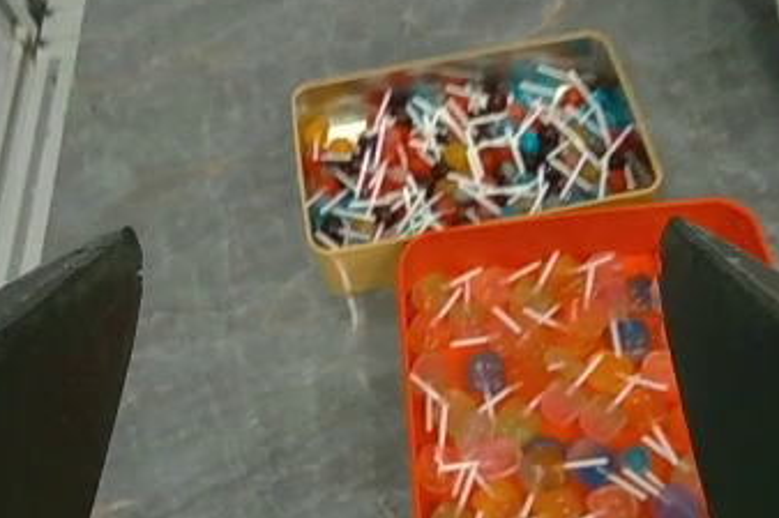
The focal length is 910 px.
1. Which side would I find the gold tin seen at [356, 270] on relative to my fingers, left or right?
left
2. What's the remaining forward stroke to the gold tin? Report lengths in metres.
0.175
